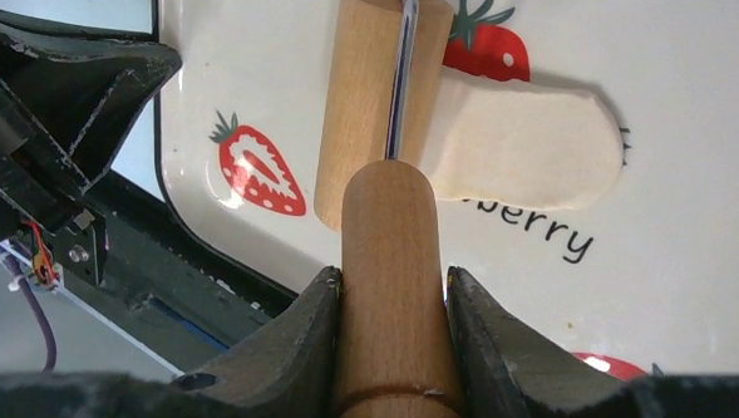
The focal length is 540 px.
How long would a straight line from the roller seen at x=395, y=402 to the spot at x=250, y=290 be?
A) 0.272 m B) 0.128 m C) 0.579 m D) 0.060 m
A
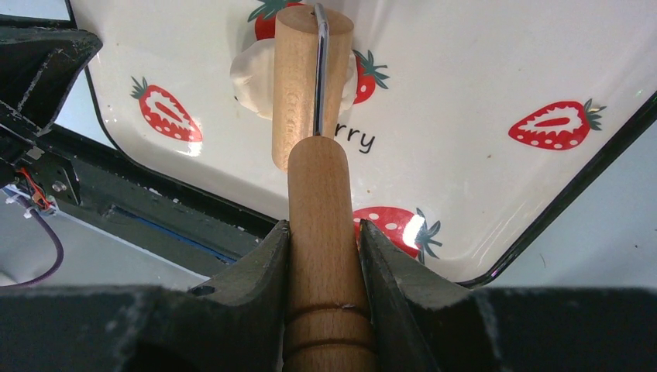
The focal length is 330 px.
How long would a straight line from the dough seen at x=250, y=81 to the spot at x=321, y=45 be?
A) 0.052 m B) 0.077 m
B
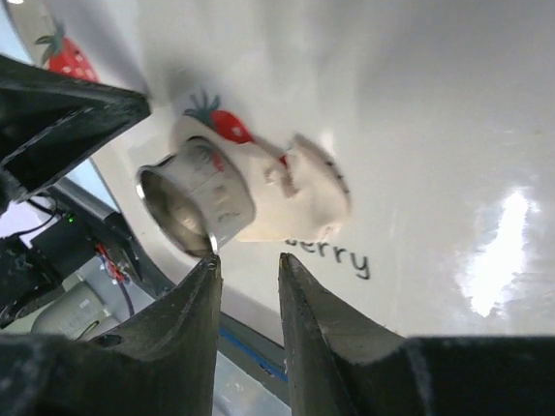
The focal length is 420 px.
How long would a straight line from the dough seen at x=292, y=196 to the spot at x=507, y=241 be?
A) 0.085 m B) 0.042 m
A
